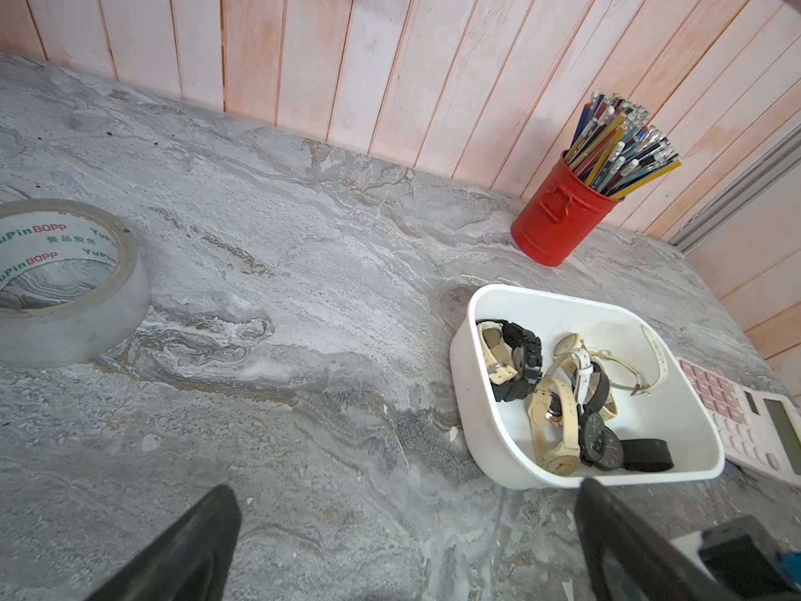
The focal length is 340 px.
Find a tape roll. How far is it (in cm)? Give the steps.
Position in the image: (12, 237)
Opposite edges: (15, 201), (56, 366)
Size in pixels = sqrt((56 - 15)^2 + (366 - 201)^2) = 170 px
True size ≈ 10.5 cm
Distance from the camera = focal length * true size / size in pixels = 340 * 10.5 / 170 = 21.0 cm
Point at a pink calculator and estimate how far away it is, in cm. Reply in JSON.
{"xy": [766, 438], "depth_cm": 39.7}
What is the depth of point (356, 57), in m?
0.43
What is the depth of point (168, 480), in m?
0.20
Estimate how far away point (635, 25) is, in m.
0.44
